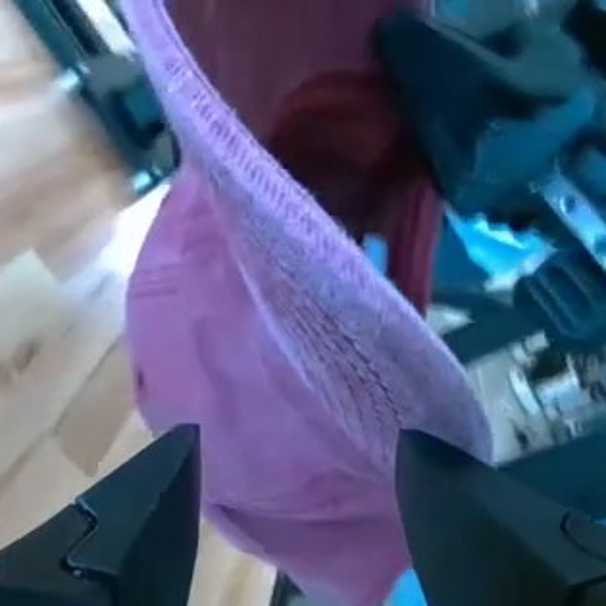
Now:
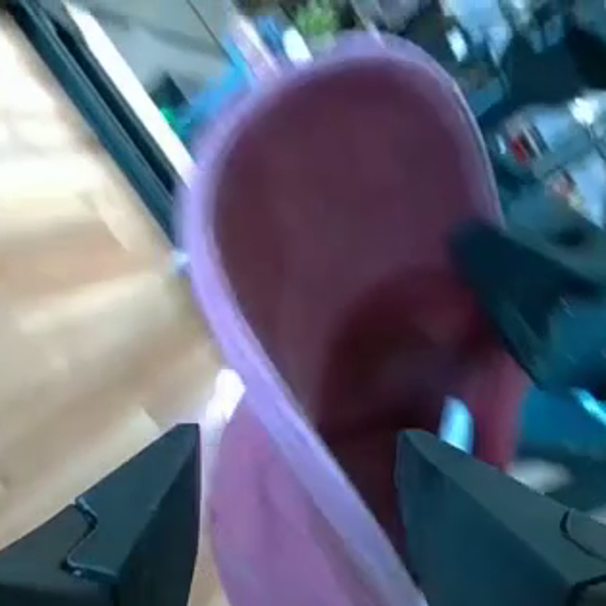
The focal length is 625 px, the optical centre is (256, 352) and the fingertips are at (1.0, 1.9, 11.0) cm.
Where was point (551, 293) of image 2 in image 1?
[480, 107]
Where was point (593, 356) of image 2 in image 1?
[515, 179]
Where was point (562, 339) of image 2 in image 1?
[486, 159]
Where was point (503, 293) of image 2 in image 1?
[431, 105]
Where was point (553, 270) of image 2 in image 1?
[486, 79]
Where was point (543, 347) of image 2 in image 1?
[465, 167]
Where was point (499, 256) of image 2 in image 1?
[431, 61]
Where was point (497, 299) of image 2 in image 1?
[425, 112]
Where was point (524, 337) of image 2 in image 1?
[447, 157]
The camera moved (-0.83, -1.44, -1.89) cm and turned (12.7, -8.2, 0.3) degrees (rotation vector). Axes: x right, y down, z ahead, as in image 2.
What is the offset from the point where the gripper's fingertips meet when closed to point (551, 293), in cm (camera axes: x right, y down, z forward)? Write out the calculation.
In image 1: (480, 107)
Lens distortion: small
With the camera's turn undone = (480, 107) rotated by (-12.7, 8.2, -0.3) degrees = (569, 245)
Parallax in y = 245 - 293 = -48 px
Pixels from centre = 245 - 352 = -107 px
Depth = (focal length · move down - pixels from centre · move ahead) / parallax = (625 · (-1.44) - (-107) · (-1.89)) / (-48) = (-900 - 202.23) / (-48) = -1102.23 / (-48) = 23.0 cm
Right of the camera = (x - centre x) · depth / focal length = (551 - 256) · 23.0 / 625 = 10.9 cm
Down from the camera = (y - centre y) · depth / focal length = (293 - 352) · 23.0 / 625 = -2.2 cm
Offset = (right, down, depth) - fingertips = (10.9, -2.2, 23.0) - (1.0, 1.9, 11.0) = (9.9, -4.1, 12.0) cm
Between the fingers? no
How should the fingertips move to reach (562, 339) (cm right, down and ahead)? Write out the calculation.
In image 1: (486, 159)
Lens distortion: small
With the camera's turn undone = (486, 159) rotated by (-12.7, 8.2, -0.3) degrees = (581, 295)
Parallax in y = 295 - 339 = -44 px
Pixels from centre = 295 - 352 = -57 px
Depth = (focal length · move down - pixels from centre · move ahead) / parallax = (625 · (-1.44) - (-57) · (-1.89)) / (-44) = (-900 - 107.73) / (-44) = -1007.73 / (-44) = 22.9 cm
Right of the camera = (x - centre x) · depth / focal length = (562 - 256) · 22.9 / 625 = 11.2 cm
Down from the camera = (y - centre y) · depth / focal length = (339 - 352) · 22.9 / 625 = -0.5 cm
Offset = (right, down, depth) - fingertips = (11.2, -0.5, 22.9) - (1.0, 1.9, 11.0) = (10.2, -2.4, 11.9) cm
Between the fingers? no
